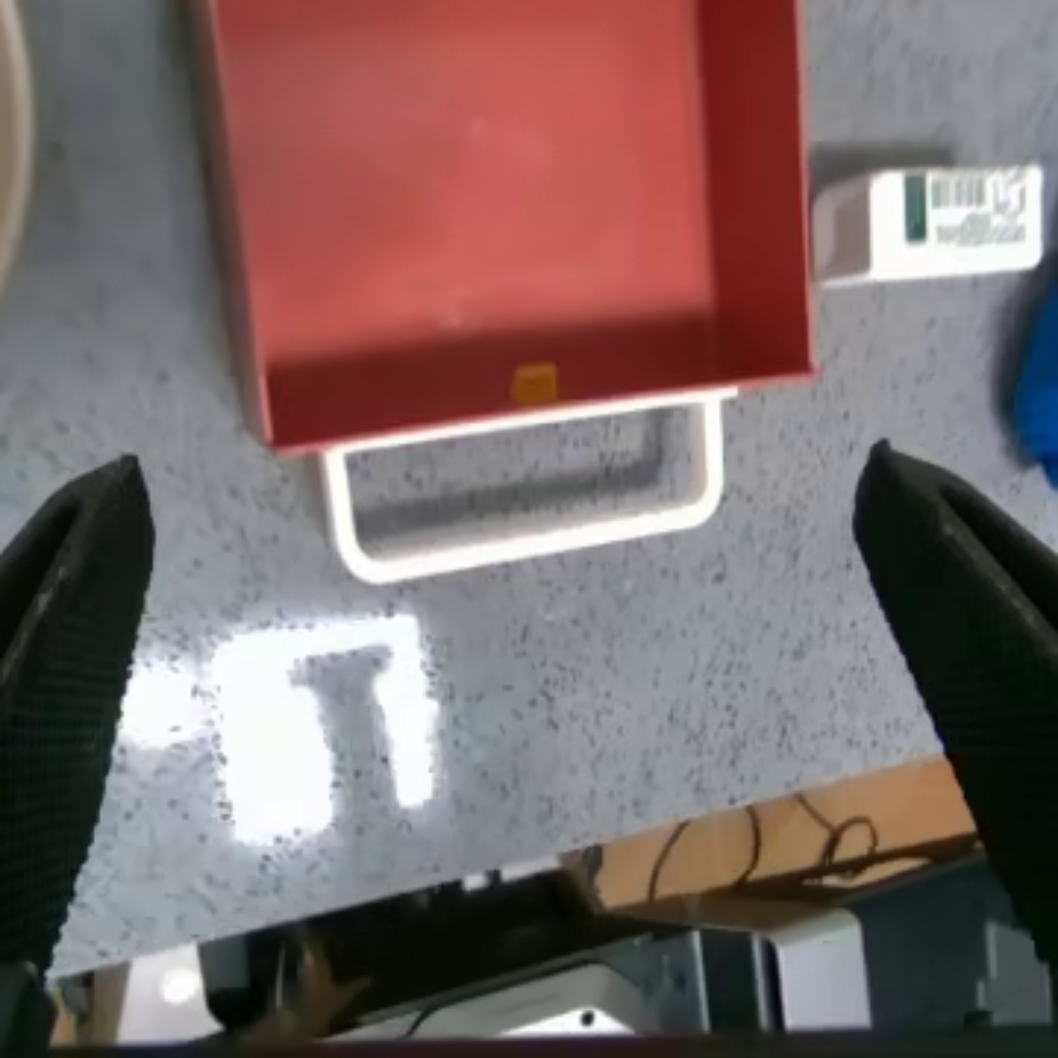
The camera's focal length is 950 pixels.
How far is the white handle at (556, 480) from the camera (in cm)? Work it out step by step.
True size ≈ 14.9 cm
Edge pixels: (329, 521), (720, 452)
Apparent size = √((720 − 329)² + (521 − 452)²) = 397 px
Depth = focal length × true size ÷ apparent size = 950 × 14.9 ÷ 397 = 35.7 cm
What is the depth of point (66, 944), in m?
0.350
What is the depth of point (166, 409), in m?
0.334
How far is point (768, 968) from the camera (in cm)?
48.0
